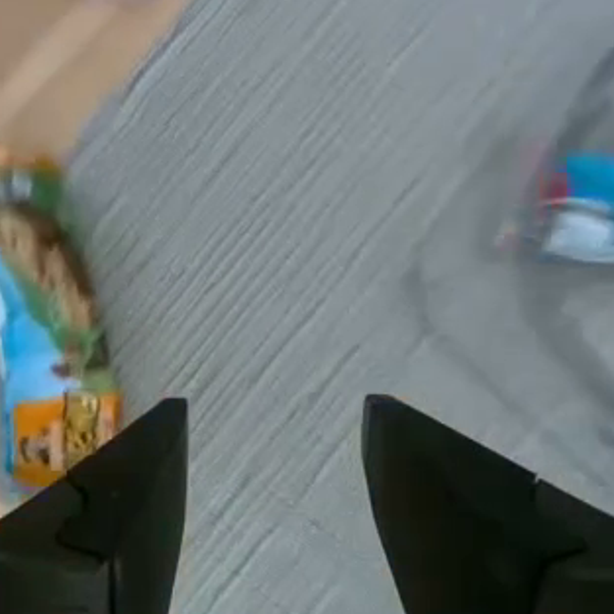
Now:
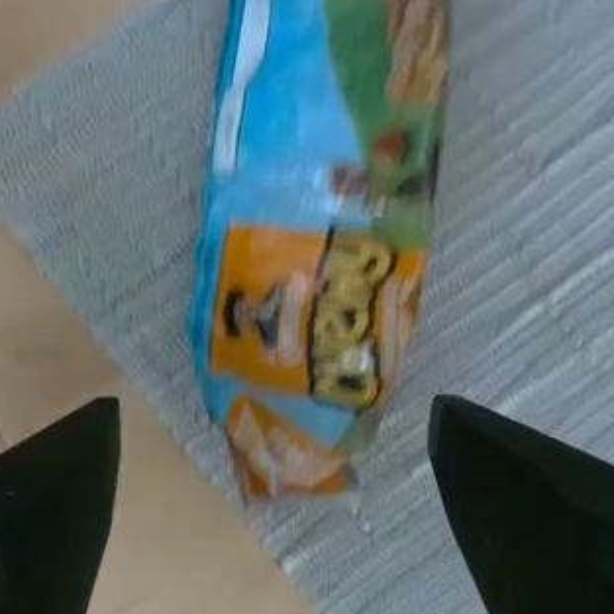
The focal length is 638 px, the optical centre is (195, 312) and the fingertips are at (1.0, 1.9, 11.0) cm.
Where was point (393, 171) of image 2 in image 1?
[79, 360]
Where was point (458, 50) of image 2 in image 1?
[100, 295]
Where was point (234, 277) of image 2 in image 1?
[21, 430]
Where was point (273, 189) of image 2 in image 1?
[28, 379]
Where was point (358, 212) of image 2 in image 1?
[73, 382]
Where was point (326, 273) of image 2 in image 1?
[68, 416]
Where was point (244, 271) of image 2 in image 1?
[26, 425]
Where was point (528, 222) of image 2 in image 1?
[168, 371]
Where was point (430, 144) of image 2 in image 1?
[93, 343]
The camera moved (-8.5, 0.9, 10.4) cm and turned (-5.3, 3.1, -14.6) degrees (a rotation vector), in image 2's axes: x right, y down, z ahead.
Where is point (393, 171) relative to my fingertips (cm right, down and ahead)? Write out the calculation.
Same point in image 1: (79, 360)
Lens distortion: small
With the camera's turn undone = (79, 360) rotated by (5.3, -3.1, 14.6) degrees = (42, 266)
Disparity in x = 42 − 393 = -351 px
Pixels from centre = 42 − 195 = -153 px
Depth = (focal length × move right − pixels from centre × move ahead) / disparity = (638 × (-8.5) − (-153) × 10.4) / (-351) = (-5423 − (-1591.2)) / (-351) = -3831.8 / (-351) = 10.9 cm
Right of the camera = (x − centre x) × depth / focal length = (393 − 195) × 10.9 / 638 = 3.4 cm
Down from the camera = (y − centre y) × depth / focal length = (171 − 312) × 10.9 / 638 = -2.4 cm
Offset = (right, down, depth) − fingertips = (3.4, -2.4, 10.9) − (1.0, 1.9, 11.0) = (2.4, -4.3, -0.1) cm
Between the fingers? no
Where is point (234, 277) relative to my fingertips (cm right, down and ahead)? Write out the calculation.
Same point in image 1: (21, 430)
Lens distortion: small
With the camera's turn undone = (21, 430) rotated by (5.3, -3.1, 14.6) degrees = (-32, 320)
Disparity in x = -32 − 234 = -266 px
Pixels from centre = -32 − 195 = -227 px
Depth = (focal length × move right − pixels from centre × move ahead) / disparity = (638 × (-8.5) − (-227) × 10.4) / (-266) = (-5423 − (-2360.8)) / (-266) = -3062.2 / (-266) = 11.5 cm
Right of the camera = (x − centre x) × depth / focal length = (234 − 195) × 11.5 / 638 = 0.7 cm
Down from the camera = (y − centre y) × depth / focal length = (277 − 312) × 11.5 / 638 = -0.6 cm
Offset = (right, down, depth) − fingertips = (0.7, -0.6, 11.5) − (1.0, 1.9, 11.0) = (-0.3, -2.5, 0.5) cm
Between the fingers? no
